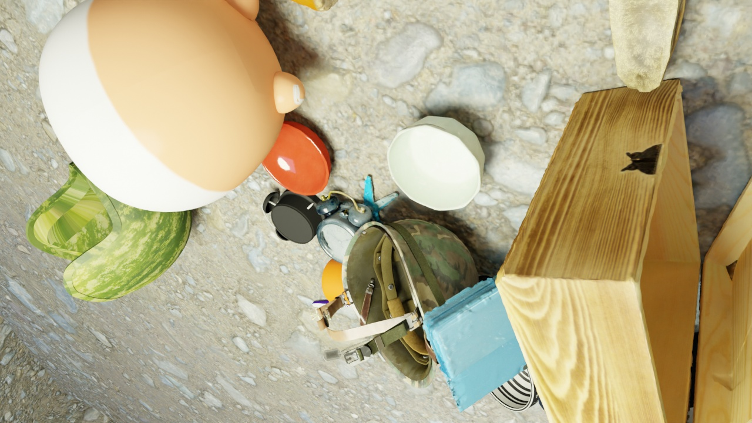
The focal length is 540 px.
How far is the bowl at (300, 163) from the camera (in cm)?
77.3
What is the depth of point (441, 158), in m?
0.609
